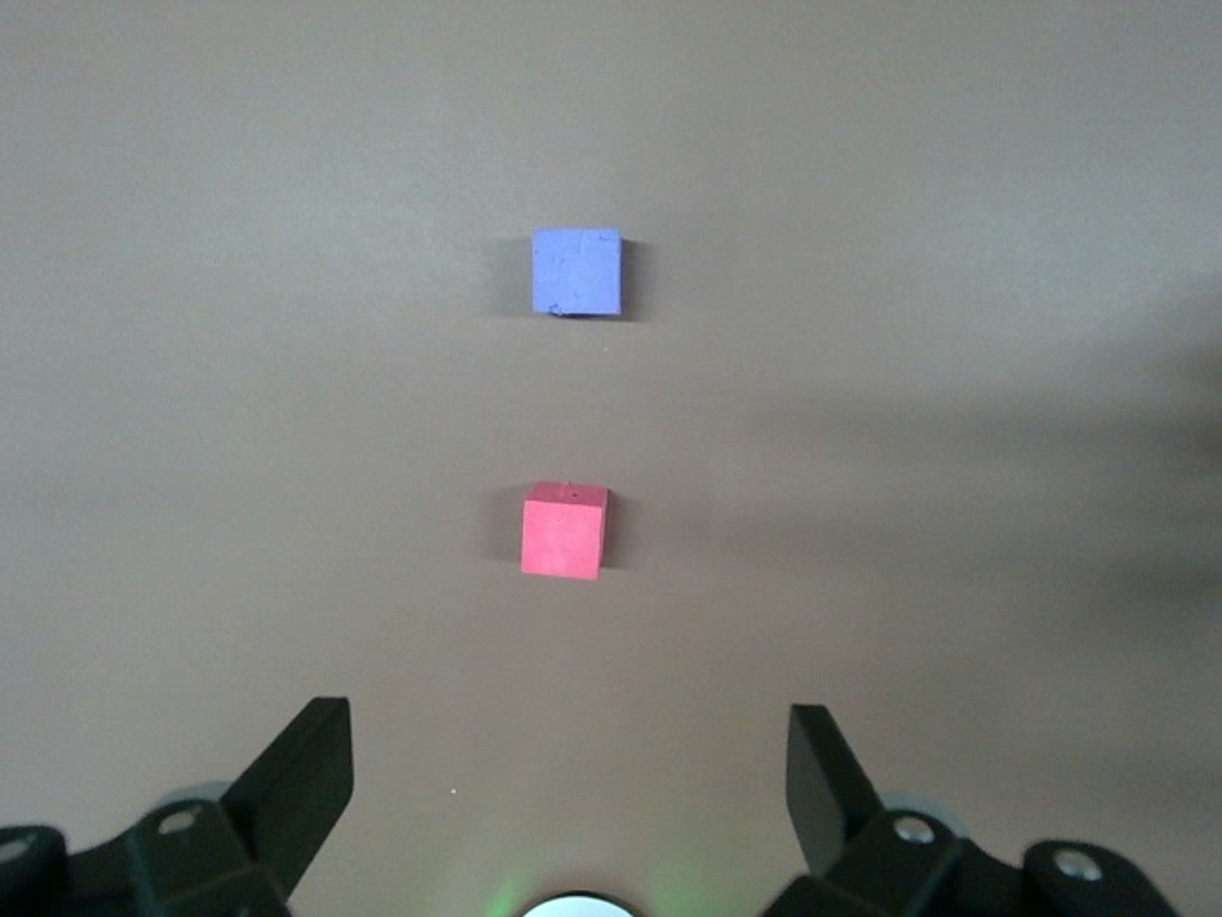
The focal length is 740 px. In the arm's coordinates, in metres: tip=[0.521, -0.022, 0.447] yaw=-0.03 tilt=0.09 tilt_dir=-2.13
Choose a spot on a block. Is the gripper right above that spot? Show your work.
Block: pixel (575, 258)
Where the gripper would land: (630, 449)
Gap right in the picture ≈ -0.033 m
Gap up in the picture ≈ 0.147 m
Picture right, in the arm's axes = (cos(yaw), sin(yaw)) = (cos(-0.03), sin(-0.03)) = (1.000, -0.030)
Picture up, in the arm's axes = (-sin(yaw), cos(yaw)) = (0.030, 1.000)
Move = gap right × picture right + gap up × picture up = -0.033 × (1.000, -0.030) + 0.147 × (0.030, 1.000) = (-0.029, 0.148) m
Target = tip + move = (0.521, -0.022) + (-0.029, 0.148) = (0.492, 0.126) m
Length of the move = √((-0.029)² + 0.148²) = 0.151 m
Lined up (within 0.02 m)? 0.151 ≥ 0.02, so no
